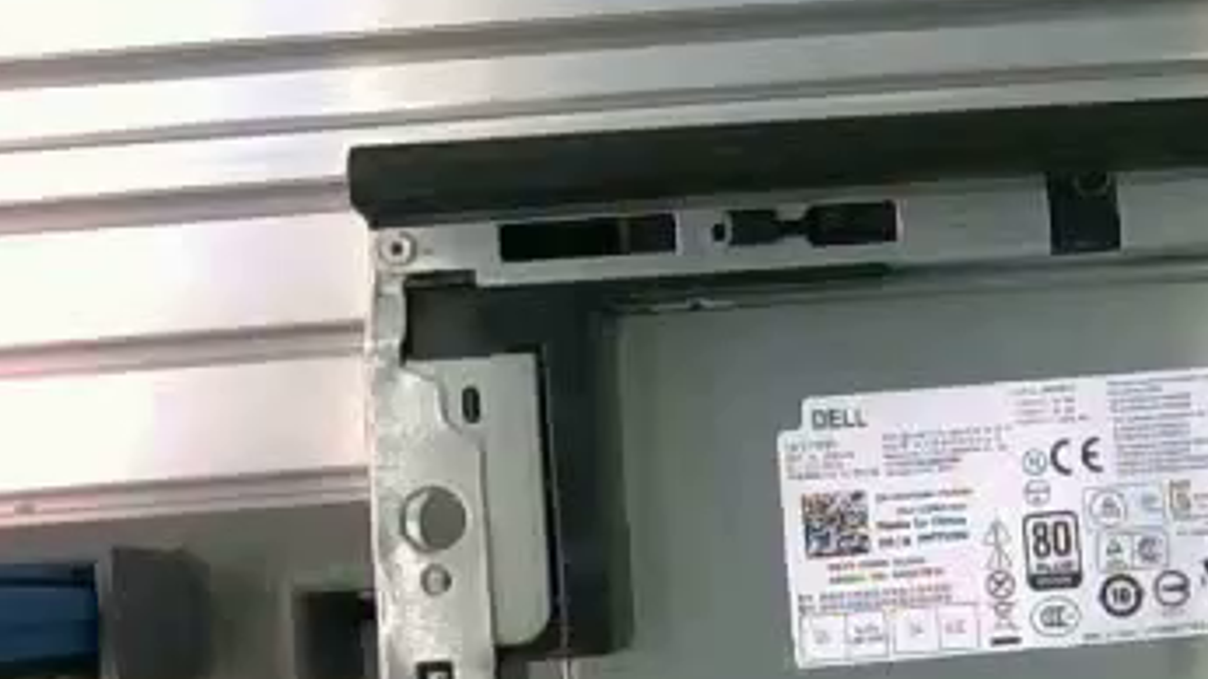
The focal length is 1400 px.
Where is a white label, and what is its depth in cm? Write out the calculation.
Location: (1017, 516)
Edges: (1015, 382), (1036, 647)
Size in the image = sqrt((1036 - 1015)^2 + (647 - 382)^2) = 266 px
Real size ≈ 4.2 cm
Distance = focal length * real size / size in the image = 1400 * 4.2 / 266 = 22.1 cm
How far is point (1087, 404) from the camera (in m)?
0.221
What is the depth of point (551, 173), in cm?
20.8
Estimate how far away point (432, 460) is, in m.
0.206
